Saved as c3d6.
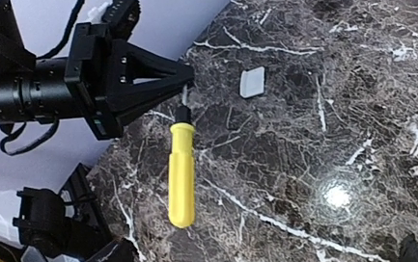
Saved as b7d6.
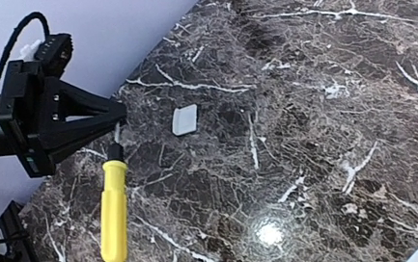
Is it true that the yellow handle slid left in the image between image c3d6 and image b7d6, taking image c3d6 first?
yes

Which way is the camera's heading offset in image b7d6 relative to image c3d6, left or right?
right

